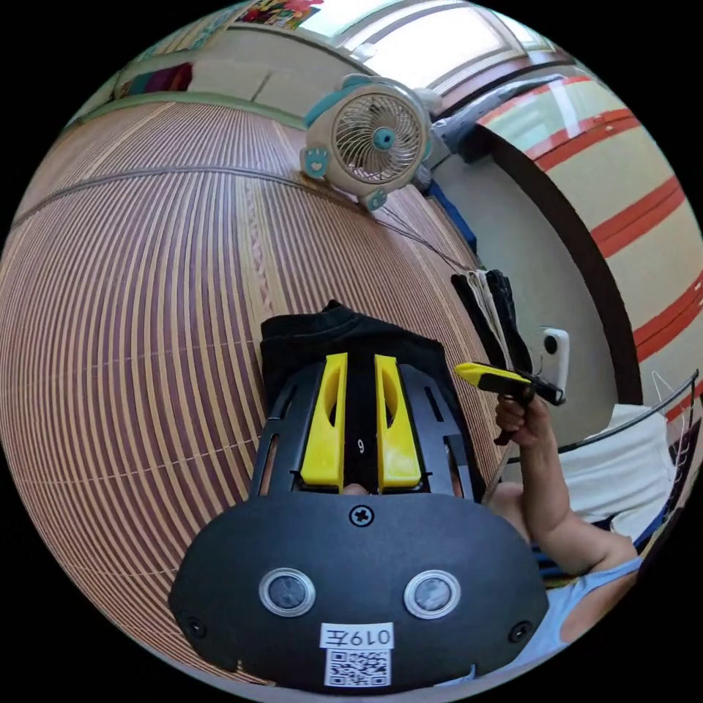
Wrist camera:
Estimate the camera's range to the surface at column 217, row 350. I need it in inches. Roughly is fine. Tell me briefly. -> Its depth is about 7in.
Estimate the camera's range to the surface at column 455, row 211. I need it in inches. Roughly is fine. Tell me briefly. -> Its depth is about 56in.
Estimate the camera's range to the surface at column 176, row 424. I need it in inches. Roughly is fine. Tell me briefly. -> Its depth is about 5in.
Estimate the camera's range to the surface at column 306, row 184. I need it in inches. Roughly is fine. Tell me briefly. -> Its depth is about 15in.
Estimate the camera's range to the surface at column 189, row 288. I need it in inches. Roughly is fine. Tell me briefly. -> Its depth is about 7in.
